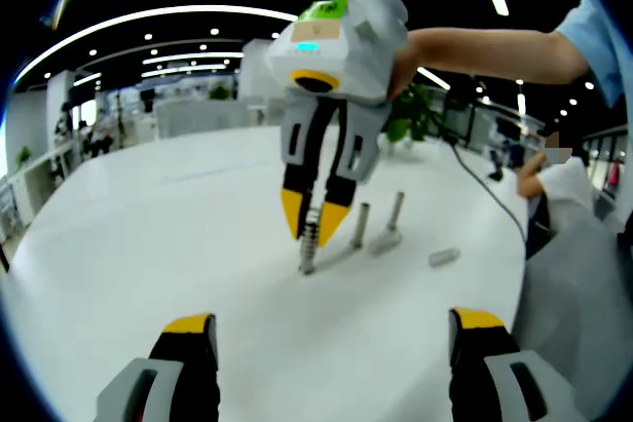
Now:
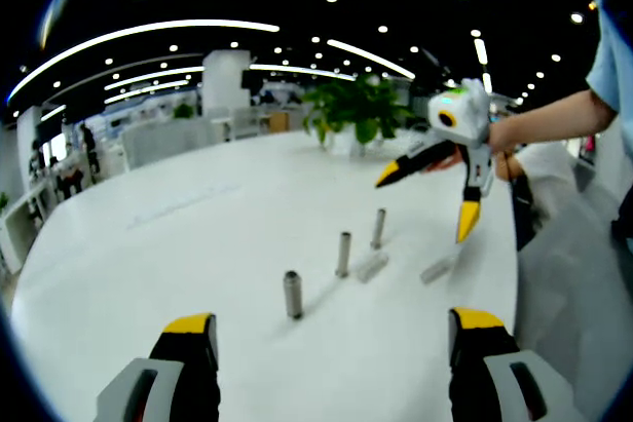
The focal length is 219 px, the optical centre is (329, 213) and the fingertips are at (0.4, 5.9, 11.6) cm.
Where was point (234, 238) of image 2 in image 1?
[258, 205]
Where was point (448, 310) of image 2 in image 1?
[449, 310]
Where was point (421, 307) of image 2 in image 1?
[427, 290]
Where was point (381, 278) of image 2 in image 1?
[391, 255]
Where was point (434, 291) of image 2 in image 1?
[440, 275]
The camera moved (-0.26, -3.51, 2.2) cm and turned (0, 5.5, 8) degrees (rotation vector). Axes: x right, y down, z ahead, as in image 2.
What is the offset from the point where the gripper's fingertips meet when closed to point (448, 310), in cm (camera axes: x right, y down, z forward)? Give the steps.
Match in image 1: (449, 310)
Lens distortion: too large to triangulate
Depth by eye ≈ 20.0 cm
Right of the camera ≈ 13.2 cm
Down from the camera ≈ 10.8 cm
From the fingertips = (right, down, depth) - fingertips = (13.2, 10.8, 20.0) - (0.4, 5.9, 11.6) = (12.8, 4.9, 8.4) cm
Between the fingers? no
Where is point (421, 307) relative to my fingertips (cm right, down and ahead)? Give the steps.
Match in image 1: (427, 290)
Lens distortion: too large to triangulate
Depth by eye ≈ 20.7 cm
Right of the camera ≈ 10.0 cm
Down from the camera ≈ 10.2 cm
From the fingertips = (right, down, depth) - fingertips = (10.0, 10.2, 20.7) - (0.4, 5.9, 11.6) = (9.6, 4.3, 9.1) cm
Between the fingers? no
